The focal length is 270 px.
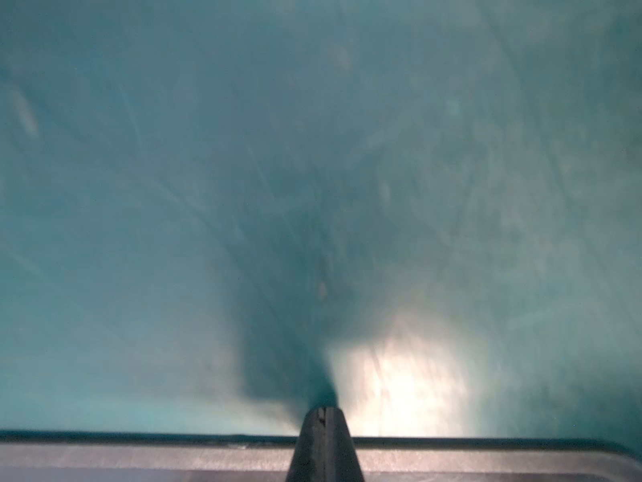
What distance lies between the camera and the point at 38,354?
85 millimetres

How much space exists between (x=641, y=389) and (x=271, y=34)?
0.15 metres

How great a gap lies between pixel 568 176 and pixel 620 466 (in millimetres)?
104

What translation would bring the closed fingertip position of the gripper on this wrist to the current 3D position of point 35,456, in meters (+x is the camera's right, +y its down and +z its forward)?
(-0.103, 0.016, 0.001)

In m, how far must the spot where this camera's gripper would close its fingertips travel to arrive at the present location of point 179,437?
0.05

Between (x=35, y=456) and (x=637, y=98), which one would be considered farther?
(x=35, y=456)

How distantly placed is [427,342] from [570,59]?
0.08 m

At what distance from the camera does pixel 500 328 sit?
81 millimetres

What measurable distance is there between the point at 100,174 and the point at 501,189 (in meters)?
0.11

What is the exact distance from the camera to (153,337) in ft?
0.27

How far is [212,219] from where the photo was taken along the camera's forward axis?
0.250 feet

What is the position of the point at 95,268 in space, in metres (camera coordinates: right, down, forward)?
(-0.065, 0.008, 0.080)

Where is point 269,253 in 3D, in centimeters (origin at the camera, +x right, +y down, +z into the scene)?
(-1.5, 0.4, 7.8)

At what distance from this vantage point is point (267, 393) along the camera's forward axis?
87 mm

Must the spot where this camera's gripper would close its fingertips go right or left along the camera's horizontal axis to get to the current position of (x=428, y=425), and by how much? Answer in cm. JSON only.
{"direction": "right", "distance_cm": 3.4}

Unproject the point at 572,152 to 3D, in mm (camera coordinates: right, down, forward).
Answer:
(67, -22, 70)

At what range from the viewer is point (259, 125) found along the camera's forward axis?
0.07m

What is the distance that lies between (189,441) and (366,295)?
0.261 feet

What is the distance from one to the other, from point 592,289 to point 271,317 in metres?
0.10

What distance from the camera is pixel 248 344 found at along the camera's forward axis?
3.28 inches

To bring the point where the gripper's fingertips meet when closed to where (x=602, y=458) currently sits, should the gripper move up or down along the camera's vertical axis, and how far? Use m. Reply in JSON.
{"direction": "down", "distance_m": 0.019}

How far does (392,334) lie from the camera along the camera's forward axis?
82 millimetres

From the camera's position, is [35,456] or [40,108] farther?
[35,456]

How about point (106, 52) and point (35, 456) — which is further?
point (35, 456)

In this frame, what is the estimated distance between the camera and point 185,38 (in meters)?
0.07
